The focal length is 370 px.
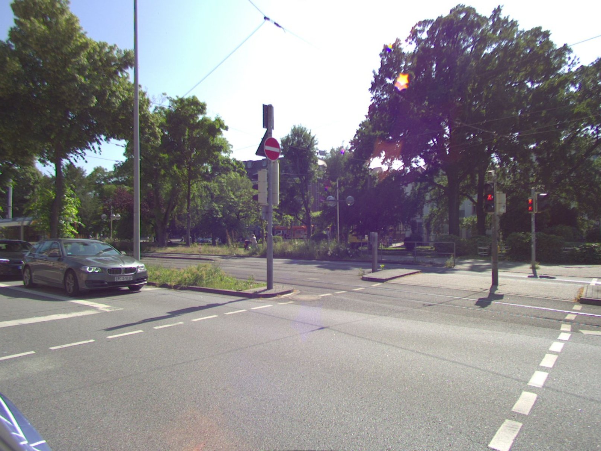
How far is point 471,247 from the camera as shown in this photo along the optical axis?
21077 millimetres

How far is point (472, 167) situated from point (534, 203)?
18.4 meters

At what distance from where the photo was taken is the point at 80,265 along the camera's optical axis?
30.8ft

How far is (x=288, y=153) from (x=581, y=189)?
35.6m

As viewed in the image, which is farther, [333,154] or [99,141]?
[333,154]

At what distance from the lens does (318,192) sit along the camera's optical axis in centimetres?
5396

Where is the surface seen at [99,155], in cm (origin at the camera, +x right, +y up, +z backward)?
(-1093, 372, -2051)

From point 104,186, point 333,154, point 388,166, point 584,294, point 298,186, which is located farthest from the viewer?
point 104,186

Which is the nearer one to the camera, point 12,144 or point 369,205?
point 12,144

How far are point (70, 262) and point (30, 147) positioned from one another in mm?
15023

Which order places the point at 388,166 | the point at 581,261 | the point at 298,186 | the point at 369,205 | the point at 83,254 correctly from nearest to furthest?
1. the point at 83,254
2. the point at 581,261
3. the point at 369,205
4. the point at 388,166
5. the point at 298,186

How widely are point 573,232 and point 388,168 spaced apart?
21.5 metres

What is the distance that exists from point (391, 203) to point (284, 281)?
18.0m

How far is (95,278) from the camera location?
927cm

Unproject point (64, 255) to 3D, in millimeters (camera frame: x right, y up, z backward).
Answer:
(-6256, -779, -9994)

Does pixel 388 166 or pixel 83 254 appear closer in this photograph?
pixel 83 254

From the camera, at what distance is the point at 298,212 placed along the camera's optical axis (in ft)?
179

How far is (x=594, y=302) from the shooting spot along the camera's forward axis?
7698 mm

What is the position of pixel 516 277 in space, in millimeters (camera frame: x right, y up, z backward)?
(7355, -1707, -12678)

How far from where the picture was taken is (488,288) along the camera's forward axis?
9.55 meters

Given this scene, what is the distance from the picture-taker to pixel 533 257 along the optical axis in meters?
17.7

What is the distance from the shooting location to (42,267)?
1064cm

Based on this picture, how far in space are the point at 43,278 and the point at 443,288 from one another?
1089 cm
